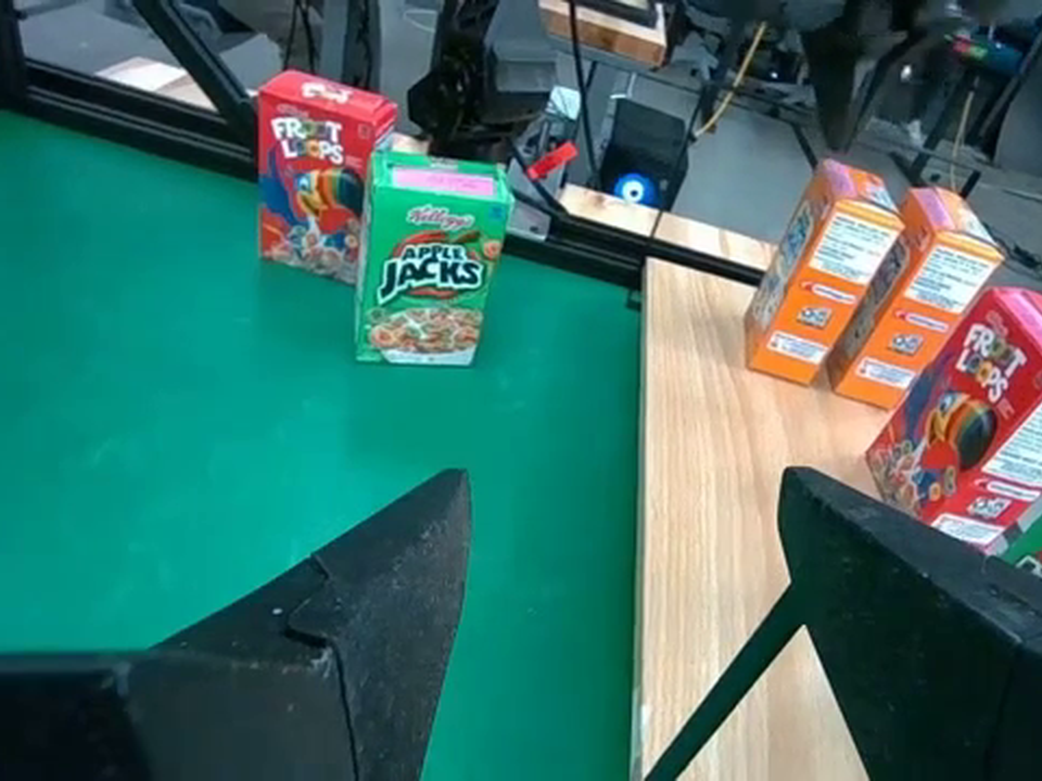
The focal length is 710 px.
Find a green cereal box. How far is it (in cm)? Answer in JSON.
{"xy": [437, 213], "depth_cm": 38.0}
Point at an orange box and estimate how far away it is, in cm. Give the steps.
Pixel: (847, 226)
Edge pixels: (771, 373), (871, 173)
Apparent size = √((871 - 771)² + (373 - 173)²) = 224 px
Real size ≈ 13.2 cm
Depth = focal length · real size / apparent size = 710 · 13.2 / 224 = 41.8 cm
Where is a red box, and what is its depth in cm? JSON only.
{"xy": [326, 122], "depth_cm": 42.9}
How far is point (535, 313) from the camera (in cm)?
53.1
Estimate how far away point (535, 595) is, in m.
0.339
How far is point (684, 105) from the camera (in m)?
3.680
